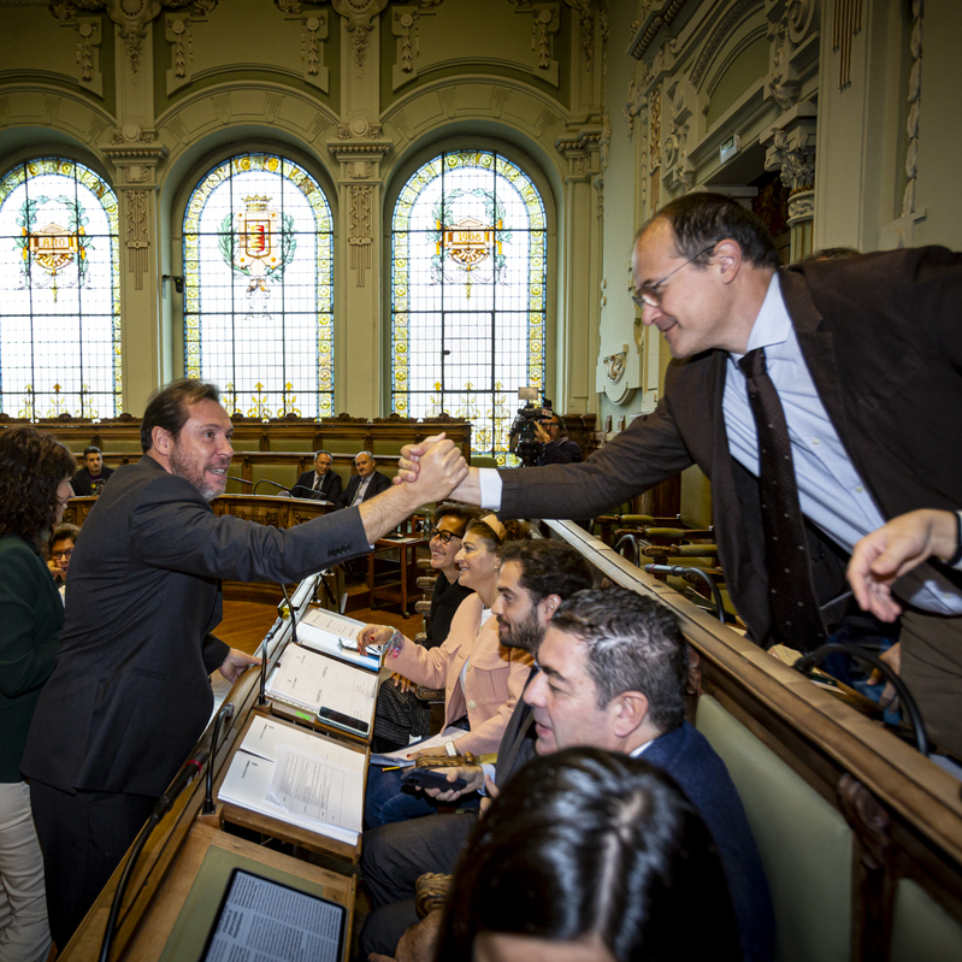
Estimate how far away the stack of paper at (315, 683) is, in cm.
238.3
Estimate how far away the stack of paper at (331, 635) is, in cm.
287.5
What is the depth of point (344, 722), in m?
2.162
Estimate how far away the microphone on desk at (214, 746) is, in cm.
165.6
